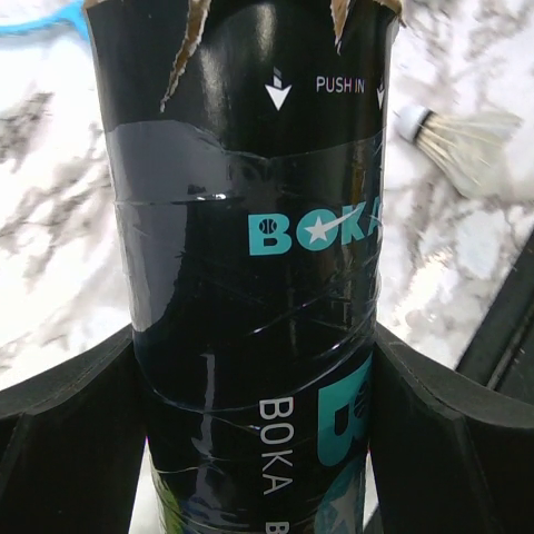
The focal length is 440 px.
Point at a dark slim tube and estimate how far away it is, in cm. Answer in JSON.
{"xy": [248, 183], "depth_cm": 7.6}
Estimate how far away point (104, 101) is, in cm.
8.5
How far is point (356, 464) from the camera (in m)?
0.11
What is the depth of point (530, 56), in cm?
36.8
